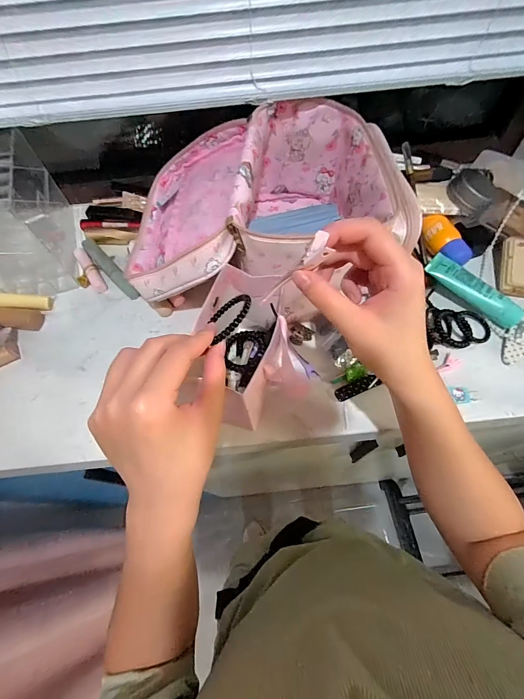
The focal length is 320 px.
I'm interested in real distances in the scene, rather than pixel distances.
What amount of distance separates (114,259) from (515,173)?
609 millimetres

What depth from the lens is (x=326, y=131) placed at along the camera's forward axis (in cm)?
41.2

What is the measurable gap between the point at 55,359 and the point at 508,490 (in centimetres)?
51.1

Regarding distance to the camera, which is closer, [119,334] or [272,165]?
[119,334]

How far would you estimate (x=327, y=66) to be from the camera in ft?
1.35

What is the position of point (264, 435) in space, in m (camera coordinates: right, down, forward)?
(0.003, 0.093, 0.344)

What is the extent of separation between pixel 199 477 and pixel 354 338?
13.6cm

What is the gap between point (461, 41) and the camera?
358 millimetres

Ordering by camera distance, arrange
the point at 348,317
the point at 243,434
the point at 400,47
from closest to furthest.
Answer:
the point at 348,317 → the point at 243,434 → the point at 400,47

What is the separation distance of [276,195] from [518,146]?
0.39m

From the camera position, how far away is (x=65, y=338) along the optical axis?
413 millimetres

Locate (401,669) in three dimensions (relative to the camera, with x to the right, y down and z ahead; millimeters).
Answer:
(88, 201, 199)

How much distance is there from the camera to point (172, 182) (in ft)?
1.49

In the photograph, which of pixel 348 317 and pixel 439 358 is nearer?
pixel 348 317

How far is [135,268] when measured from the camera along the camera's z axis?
40.8 cm

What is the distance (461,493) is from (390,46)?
0.50 metres

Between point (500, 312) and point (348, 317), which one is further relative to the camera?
point (500, 312)

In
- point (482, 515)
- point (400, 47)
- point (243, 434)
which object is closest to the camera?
point (482, 515)

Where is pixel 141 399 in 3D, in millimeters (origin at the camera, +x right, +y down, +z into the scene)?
(-66, 27, 173)

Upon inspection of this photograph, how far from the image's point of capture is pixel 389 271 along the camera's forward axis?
194 mm

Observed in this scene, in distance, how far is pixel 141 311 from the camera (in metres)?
0.42

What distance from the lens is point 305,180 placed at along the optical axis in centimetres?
47.2

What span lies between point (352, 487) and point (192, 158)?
4.144 ft
